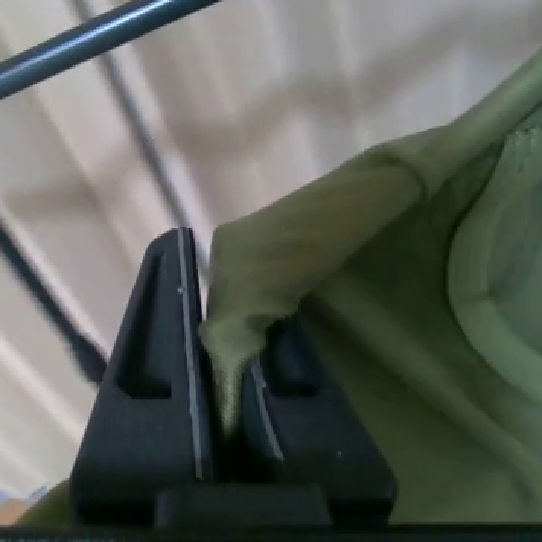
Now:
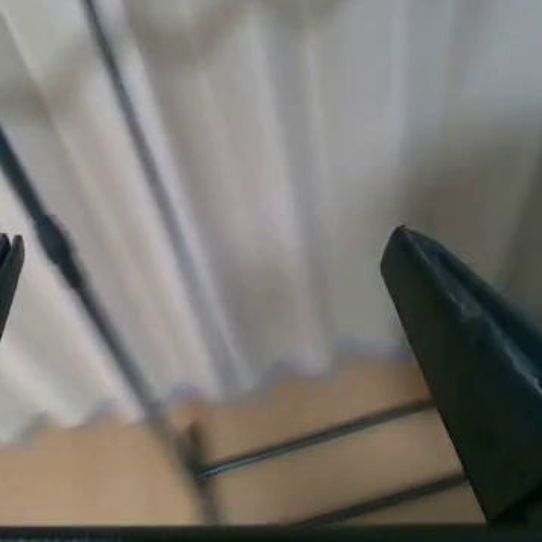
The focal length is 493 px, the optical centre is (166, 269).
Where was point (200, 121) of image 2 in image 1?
[250, 208]
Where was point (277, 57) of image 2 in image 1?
[325, 148]
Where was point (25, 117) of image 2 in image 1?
[78, 214]
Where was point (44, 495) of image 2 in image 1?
out of view
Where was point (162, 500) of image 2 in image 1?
out of view
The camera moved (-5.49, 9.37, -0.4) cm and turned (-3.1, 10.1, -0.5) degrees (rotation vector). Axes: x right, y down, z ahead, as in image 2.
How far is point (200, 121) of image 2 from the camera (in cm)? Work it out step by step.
Match in image 1: (250, 208)
Lens distortion: small
With the camera's turn undone = (250, 208) rotated by (3.1, -10.1, 0.5) degrees = (163, 182)
Disparity in y = 182 − 121 = 61 px
Pixels from centre = 182 − 269 = -87 px
Depth = (focal length × move down − pixels from centre × move ahead) ÷ disparity = (493 × 9.37 − (-87) × (-0.4)) ÷ 61 = (4619.41 − 34.8) ÷ 61 = 4584.61 ÷ 61 = 75.2 cm
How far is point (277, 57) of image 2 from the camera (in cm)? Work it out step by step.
Match in image 1: (325, 148)
Lens distortion: small
With the camera's turn undone = (325, 148) rotated by (3.1, -10.1, 0.5) degrees = (236, 126)
Disparity in y = 126 − 57 = 69 px
Pixels from centre = 126 − 269 = -143 px
Depth = (focal length × move down − pixels from centre × move ahead) ÷ disparity = (493 × 9.37 − (-143) × (-0.4)) ÷ 69 = (4619.41 − 57.2) ÷ 69 = 4562.21 ÷ 69 = 66.1 cm
